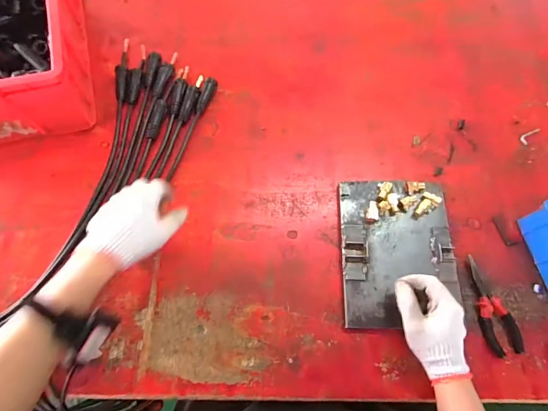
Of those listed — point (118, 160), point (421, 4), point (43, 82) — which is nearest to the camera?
point (43, 82)

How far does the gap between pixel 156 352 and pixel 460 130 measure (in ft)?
2.285

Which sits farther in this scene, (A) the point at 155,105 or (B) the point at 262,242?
(A) the point at 155,105

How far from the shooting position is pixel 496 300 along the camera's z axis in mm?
554

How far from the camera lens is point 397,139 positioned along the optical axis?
2.285 ft

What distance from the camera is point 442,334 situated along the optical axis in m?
0.465

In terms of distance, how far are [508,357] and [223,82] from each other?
69.7 cm

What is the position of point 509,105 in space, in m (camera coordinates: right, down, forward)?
(0.499, -0.211, 0.725)

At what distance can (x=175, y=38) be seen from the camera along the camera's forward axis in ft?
2.462

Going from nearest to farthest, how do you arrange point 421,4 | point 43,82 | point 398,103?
point 43,82 → point 398,103 → point 421,4

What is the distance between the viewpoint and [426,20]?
2.631 feet

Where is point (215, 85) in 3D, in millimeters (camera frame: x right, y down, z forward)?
(-117, -242, 688)

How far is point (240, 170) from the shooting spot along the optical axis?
0.642 meters

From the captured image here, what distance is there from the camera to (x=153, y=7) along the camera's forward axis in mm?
788

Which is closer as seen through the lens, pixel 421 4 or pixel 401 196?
pixel 401 196

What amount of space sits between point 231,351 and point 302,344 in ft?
0.363

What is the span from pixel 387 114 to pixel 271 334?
19.52 inches

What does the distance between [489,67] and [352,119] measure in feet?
1.125

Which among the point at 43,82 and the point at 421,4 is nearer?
the point at 43,82

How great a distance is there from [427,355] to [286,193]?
33.6 cm

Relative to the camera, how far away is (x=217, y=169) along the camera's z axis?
2.098 feet

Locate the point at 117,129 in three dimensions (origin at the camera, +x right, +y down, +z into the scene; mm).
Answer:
(-296, -144, 651)

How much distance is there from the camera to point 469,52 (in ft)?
2.542
